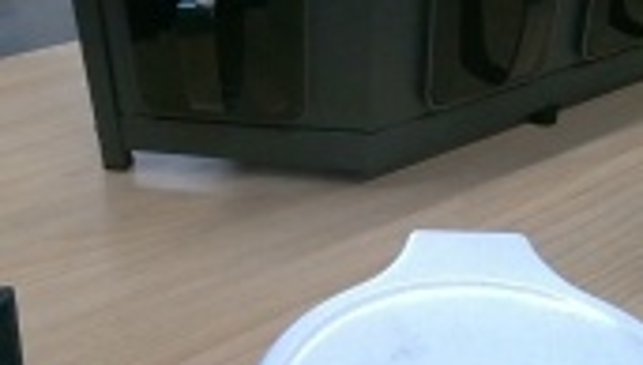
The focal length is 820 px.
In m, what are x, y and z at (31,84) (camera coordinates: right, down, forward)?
(-0.185, -0.061, 0.528)

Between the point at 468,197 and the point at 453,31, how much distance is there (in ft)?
0.258

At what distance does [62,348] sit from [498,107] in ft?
0.849

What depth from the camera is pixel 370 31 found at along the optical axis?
379 mm

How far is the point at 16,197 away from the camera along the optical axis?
0.401m

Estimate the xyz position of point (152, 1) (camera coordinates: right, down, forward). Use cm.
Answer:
(-7.5, -7.9, 37.3)

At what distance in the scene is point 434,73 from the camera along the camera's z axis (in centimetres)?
40.1

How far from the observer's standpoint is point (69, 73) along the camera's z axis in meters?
0.543

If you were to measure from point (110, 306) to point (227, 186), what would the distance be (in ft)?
0.339

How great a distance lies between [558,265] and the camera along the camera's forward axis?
0.341 metres

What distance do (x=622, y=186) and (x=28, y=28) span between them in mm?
1850

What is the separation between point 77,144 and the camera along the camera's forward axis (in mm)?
449

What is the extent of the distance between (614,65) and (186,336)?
317 mm

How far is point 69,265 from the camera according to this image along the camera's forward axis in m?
0.346

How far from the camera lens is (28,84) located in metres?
0.528

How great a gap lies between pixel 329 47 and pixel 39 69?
0.258 meters

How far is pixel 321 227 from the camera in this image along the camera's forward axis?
370 millimetres

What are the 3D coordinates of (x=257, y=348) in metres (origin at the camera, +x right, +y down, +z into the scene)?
(-0.024, 0.061, 0.296)
